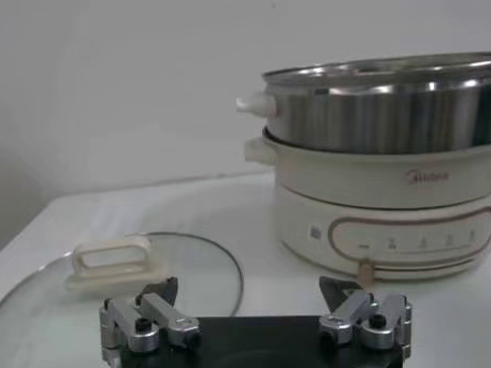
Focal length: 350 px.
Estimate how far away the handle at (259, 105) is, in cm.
40.4
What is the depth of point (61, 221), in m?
0.631
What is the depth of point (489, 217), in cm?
36.5
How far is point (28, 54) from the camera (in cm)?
65.9
